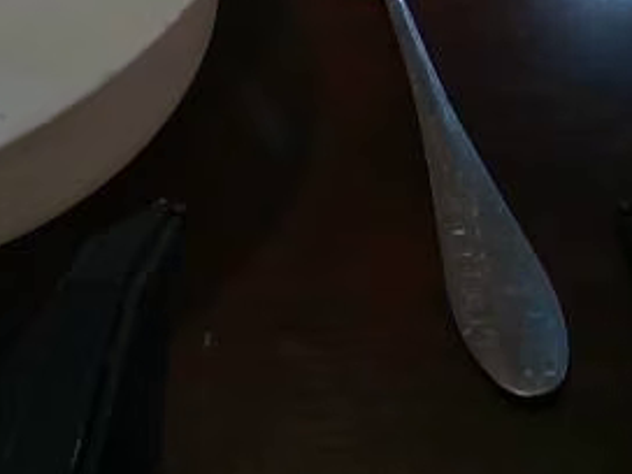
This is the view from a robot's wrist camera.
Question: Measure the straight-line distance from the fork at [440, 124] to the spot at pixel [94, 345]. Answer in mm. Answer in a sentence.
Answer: The actual distance between the fork at [440, 124] and the spot at pixel [94, 345] is close to 125 mm.

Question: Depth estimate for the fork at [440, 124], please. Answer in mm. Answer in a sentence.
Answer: The distance between the lens and the fork at [440, 124] is 193 mm.

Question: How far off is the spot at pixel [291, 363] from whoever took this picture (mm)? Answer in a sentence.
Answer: The spot at pixel [291, 363] sits 167 mm from the camera.

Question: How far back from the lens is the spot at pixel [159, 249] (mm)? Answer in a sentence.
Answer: Relative to the camera, the spot at pixel [159, 249] sits at a depth of 94 mm.

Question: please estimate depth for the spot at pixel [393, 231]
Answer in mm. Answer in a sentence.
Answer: Measured from the camera, the spot at pixel [393, 231] is 181 mm away.

